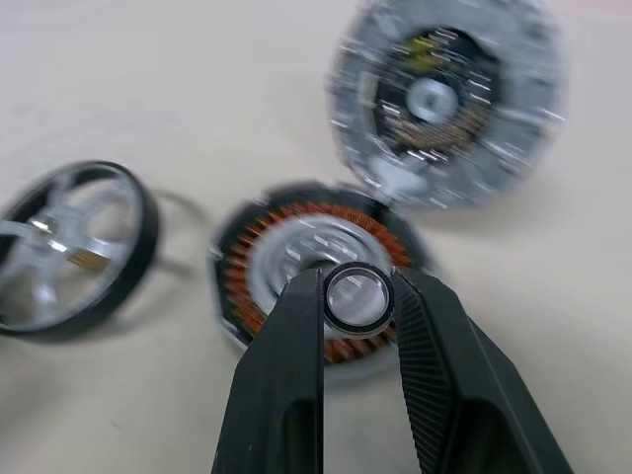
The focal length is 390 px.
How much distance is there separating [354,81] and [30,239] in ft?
0.51

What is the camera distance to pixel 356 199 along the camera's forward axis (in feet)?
0.60

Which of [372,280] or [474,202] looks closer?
[372,280]

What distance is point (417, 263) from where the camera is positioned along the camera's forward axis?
0.528ft

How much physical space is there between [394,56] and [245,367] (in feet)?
0.47

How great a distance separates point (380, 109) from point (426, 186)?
0.04 metres

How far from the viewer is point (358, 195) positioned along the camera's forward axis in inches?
7.15

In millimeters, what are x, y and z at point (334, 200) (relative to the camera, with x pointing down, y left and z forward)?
(-17, -10, 183)

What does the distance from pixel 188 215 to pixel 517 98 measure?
15.5 cm

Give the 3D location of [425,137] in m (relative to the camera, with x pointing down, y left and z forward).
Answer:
(-0.041, -0.047, 0.163)

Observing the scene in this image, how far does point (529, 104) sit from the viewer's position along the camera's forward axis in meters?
0.14

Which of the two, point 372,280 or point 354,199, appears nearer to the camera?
point 372,280

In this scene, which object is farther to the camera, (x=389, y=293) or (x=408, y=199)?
(x=408, y=199)

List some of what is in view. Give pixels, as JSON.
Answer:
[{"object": "small black-rimmed ring", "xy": [357, 297]}]

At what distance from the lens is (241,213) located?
0.567 feet

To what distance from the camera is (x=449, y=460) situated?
0.208 ft

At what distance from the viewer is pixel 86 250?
15.3 cm

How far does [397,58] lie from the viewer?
0.16m
